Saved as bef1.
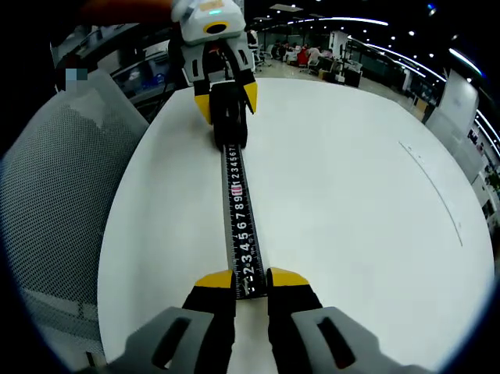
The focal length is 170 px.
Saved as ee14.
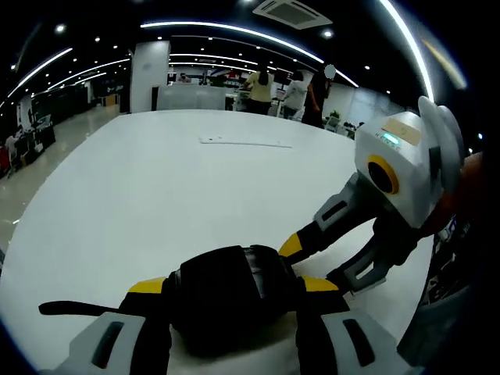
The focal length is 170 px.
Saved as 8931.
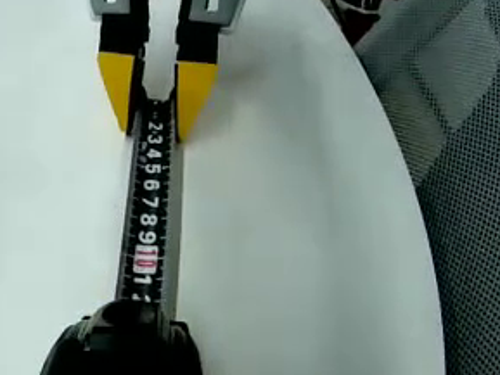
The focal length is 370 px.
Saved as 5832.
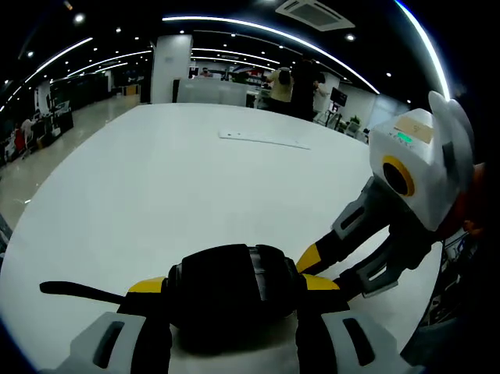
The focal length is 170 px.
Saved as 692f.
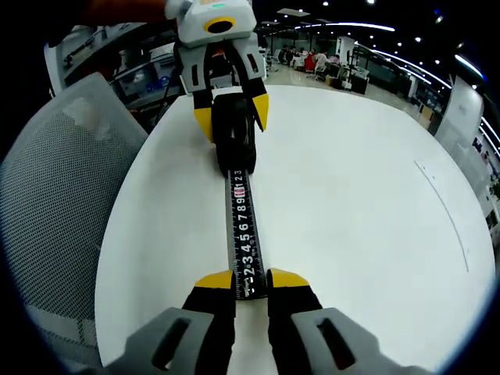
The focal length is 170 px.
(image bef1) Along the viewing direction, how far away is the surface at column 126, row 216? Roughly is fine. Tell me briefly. Somewhere near 159 millimetres.
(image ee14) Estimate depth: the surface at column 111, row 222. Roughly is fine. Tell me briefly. Roughly 175 millimetres.
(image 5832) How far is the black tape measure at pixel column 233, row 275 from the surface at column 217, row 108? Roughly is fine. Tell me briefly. Roughly 879 millimetres.
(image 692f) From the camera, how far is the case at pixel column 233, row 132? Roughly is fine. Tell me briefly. Maybe 163 millimetres.
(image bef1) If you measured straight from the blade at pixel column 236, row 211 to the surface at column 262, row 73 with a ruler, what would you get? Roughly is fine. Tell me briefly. About 4504 millimetres.
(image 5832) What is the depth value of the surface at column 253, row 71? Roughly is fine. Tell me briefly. I'd say 5171 millimetres.
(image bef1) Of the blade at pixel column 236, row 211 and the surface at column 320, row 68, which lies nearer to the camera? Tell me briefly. The blade at pixel column 236, row 211 sits closer.
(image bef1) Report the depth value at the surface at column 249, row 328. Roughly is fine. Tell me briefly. The surface at column 249, row 328 sits about 98 millimetres away.
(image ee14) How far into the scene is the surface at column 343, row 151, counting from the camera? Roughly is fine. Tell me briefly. Depth: 697 millimetres.
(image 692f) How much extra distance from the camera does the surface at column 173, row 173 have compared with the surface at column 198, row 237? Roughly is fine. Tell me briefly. That's about 57 millimetres.
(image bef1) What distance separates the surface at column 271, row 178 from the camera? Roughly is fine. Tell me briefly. 195 millimetres or so.
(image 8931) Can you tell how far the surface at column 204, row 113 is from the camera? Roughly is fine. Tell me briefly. Maybe 236 millimetres.
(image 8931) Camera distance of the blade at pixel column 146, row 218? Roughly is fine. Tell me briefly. I'd estimate 179 millimetres.
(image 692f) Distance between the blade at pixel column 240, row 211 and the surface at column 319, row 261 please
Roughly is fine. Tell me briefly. My estimate is 87 millimetres.
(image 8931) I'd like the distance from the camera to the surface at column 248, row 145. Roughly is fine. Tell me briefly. 228 millimetres.
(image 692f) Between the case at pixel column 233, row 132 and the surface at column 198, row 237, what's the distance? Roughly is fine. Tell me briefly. Just about 110 millimetres.
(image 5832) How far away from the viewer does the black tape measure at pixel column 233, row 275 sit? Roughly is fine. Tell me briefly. Estimated at 73 millimetres.
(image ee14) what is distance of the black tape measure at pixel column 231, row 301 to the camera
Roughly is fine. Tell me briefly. The camera is 67 millimetres from the black tape measure at pixel column 231, row 301.
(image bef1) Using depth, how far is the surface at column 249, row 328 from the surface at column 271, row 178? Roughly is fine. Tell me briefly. It's about 160 millimetres.
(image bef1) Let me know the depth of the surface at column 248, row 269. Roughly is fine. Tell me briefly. That's 117 millimetres.
